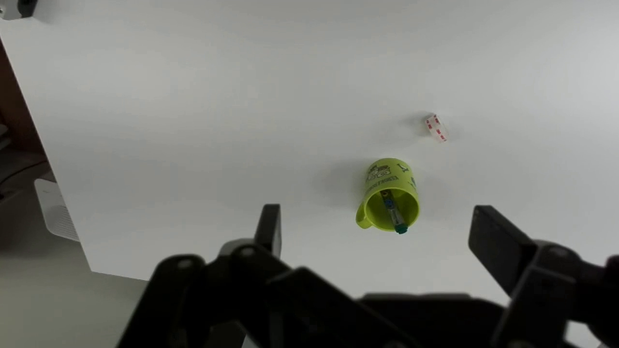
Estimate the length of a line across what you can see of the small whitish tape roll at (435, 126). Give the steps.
True size ≈ 4.5 cm
Opposite edges: (429, 117), (445, 141)
Size in the image = √((445 - 429)² + (141 - 117)²) = 29 px
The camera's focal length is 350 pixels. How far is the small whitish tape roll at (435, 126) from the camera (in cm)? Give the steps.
Distance = focal length × true size / size in the image = 350 × 4.5 / 29 = 54.3 cm
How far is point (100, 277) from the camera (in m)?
1.14
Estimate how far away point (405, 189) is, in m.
0.54
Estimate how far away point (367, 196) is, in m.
0.55
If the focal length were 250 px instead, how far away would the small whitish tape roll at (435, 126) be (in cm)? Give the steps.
Distance = focal length × true size / size in the image = 250 × 4.5 / 29 = 38.8 cm
